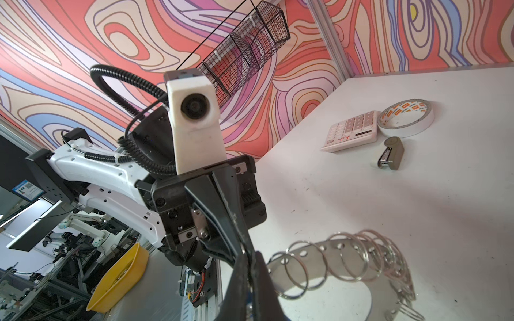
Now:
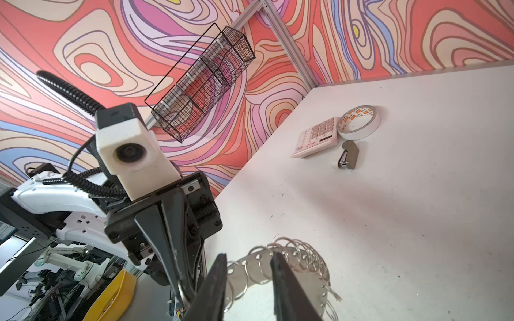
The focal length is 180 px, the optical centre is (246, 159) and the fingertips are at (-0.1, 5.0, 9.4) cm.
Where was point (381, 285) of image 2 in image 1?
[430, 307]
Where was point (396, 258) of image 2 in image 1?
[452, 278]
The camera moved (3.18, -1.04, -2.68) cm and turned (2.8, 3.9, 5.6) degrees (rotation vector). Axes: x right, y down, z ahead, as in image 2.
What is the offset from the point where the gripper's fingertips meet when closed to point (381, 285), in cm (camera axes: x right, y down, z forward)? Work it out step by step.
Same point in image 1: (430, 307)
Lens distortion: small
With the camera's turn undone = (430, 307) rotated by (-2.8, -3.9, -5.6) degrees = (426, 294)
Disparity in x = 426 − 381 = 45 px
Pixels from centre = 426 − 246 = 180 px
Depth = (focal length × move right − pixels from centre × move ahead) ÷ disparity = (180 × 3.18 − 180 × (-2.68)) ÷ 45 = (572.4 − (-482.4)) ÷ 45 = 1054.8 ÷ 45 = 23.4 cm
Right of the camera ≈ 17.6 cm
Down from the camera ≈ 15.4 cm
Offset = (right, down, depth) − fingertips = (17.6, 15.4, 23.4) − (-0.1, 5.0, 9.4) = (17.7, 10.4, 14.0) cm
Between the fingers? no
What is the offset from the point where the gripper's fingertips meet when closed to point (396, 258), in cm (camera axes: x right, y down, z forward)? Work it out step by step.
Same point in image 1: (452, 278)
Lens distortion: small
With the camera's turn undone = (452, 278) rotated by (-2.8, -3.9, -5.6) degrees = (441, 262)
Disparity in x = 441 − 396 = 45 px
Pixels from centre = 441 − 246 = 195 px
Depth = (focal length × move right − pixels from centre × move ahead) ÷ disparity = (180 × 3.18 − 195 × (-2.68)) ÷ 45 = (572.4 − (-522.6)) ÷ 45 = 1095 ÷ 45 = 24.3 cm
Right of the camera ≈ 20.3 cm
Down from the camera ≈ 12.5 cm
Offset = (right, down, depth) − fingertips = (20.3, 12.5, 24.3) − (-0.1, 5.0, 9.4) = (20.4, 7.5, 14.9) cm
Between the fingers? no
